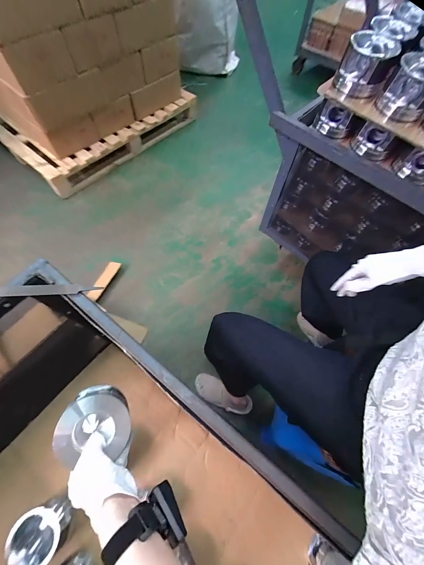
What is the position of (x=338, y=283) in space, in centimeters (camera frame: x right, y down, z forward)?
(27.8, 0.3, 52.5)

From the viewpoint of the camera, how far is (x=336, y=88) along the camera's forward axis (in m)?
0.608

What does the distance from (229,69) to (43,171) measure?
5.902 ft

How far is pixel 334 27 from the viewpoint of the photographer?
61.52 inches

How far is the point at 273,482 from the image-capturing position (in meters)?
0.325

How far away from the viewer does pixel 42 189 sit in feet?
4.694

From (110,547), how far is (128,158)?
182.0 cm

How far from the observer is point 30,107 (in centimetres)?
123.0

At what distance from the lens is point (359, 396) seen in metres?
0.437

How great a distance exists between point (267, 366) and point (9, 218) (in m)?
1.556

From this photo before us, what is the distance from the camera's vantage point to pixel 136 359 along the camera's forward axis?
1.297 ft

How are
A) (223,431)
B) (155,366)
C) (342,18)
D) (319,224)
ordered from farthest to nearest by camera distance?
(342,18), (319,224), (155,366), (223,431)

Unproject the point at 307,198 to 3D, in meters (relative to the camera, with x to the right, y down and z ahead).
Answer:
(0.365, -0.322, 0.909)

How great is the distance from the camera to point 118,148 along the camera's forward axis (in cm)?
153.9

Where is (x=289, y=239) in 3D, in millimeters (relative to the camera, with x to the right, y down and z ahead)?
(349, -194, 1069)

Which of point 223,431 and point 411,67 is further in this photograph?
point 411,67

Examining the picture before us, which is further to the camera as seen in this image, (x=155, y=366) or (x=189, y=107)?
(x=189, y=107)

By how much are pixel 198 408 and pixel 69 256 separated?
52.65 inches

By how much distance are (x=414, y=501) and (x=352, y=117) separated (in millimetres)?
777

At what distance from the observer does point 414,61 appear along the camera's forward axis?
52.1 cm

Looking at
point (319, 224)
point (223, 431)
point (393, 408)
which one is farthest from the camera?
point (319, 224)

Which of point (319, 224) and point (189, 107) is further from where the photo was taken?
point (189, 107)

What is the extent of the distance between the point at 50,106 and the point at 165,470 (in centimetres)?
178.0
